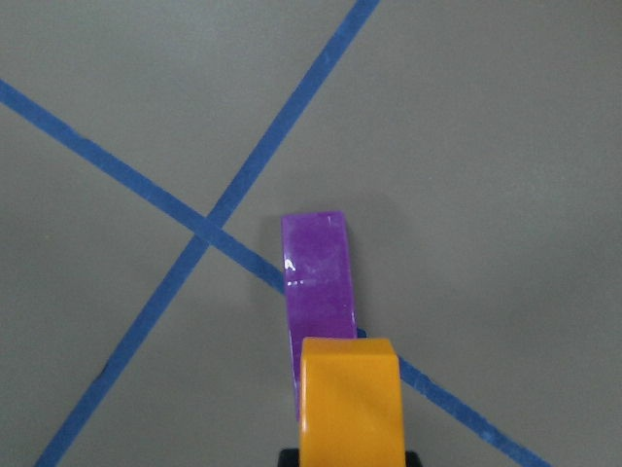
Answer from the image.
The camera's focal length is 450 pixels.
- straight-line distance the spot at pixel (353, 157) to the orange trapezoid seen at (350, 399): 13.0 cm
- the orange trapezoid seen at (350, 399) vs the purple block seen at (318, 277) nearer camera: the orange trapezoid
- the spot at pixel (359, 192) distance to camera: 23.4 cm
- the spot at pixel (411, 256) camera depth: 23.5 cm
